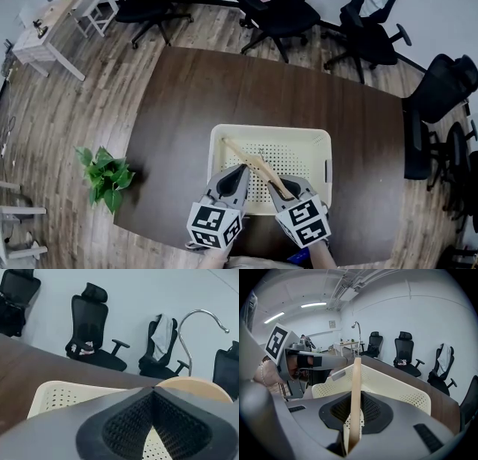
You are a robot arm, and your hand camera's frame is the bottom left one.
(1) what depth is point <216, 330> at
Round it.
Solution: About 187 cm
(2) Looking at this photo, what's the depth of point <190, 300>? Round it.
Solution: About 162 cm
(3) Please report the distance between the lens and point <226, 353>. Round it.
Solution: About 100 cm
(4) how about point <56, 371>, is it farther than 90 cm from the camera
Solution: Nope
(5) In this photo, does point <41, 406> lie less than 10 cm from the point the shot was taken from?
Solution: Nope
